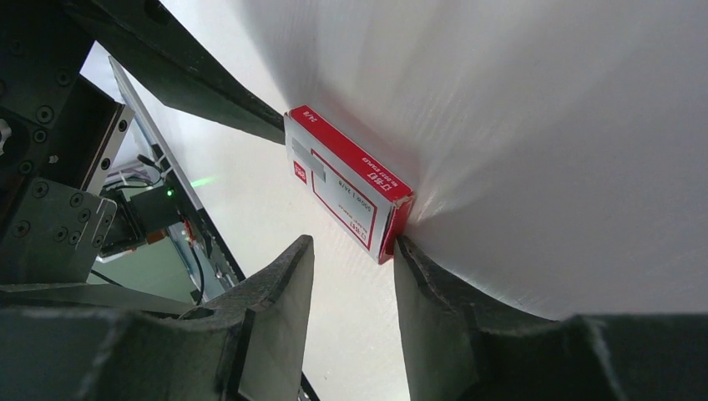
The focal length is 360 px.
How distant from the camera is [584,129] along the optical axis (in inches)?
3.05

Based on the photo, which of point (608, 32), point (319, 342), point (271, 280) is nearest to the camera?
point (608, 32)

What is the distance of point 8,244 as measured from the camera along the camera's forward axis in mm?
129

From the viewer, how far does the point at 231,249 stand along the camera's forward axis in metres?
0.435

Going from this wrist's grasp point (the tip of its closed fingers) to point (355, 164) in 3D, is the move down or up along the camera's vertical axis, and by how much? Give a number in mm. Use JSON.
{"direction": "up", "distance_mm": 31}

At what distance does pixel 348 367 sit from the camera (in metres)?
0.262

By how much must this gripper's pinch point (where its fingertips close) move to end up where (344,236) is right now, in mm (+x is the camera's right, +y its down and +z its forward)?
(-5, 1, 39)

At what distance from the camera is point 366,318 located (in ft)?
0.679

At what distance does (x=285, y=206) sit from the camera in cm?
23.8

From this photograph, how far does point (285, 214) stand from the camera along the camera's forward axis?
0.800ft

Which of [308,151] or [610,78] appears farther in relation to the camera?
[308,151]

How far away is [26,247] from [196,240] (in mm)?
458

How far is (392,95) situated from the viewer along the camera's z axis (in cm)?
12.0

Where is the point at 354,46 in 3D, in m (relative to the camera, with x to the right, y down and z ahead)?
(-0.001, -0.054, 0.125)

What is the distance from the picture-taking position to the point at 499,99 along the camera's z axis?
0.090 metres

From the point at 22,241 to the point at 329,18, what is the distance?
0.464 ft

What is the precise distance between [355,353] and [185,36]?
0.680 feet

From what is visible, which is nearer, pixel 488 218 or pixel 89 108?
pixel 488 218

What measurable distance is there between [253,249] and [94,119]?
0.204 meters

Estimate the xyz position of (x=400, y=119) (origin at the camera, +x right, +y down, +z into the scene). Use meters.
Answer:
(0.015, -0.027, 0.121)

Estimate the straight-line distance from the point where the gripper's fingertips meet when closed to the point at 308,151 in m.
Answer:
0.043

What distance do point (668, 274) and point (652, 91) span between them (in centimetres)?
3.9

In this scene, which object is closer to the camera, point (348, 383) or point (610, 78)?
point (610, 78)

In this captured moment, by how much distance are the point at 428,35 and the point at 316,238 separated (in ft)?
0.475

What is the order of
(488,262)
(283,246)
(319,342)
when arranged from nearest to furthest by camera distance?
(488,262), (283,246), (319,342)

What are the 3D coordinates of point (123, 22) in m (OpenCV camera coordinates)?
(-0.079, -0.060, 0.120)

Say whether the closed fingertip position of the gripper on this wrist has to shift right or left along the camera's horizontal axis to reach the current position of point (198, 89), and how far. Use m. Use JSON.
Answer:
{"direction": "left", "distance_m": 0.064}
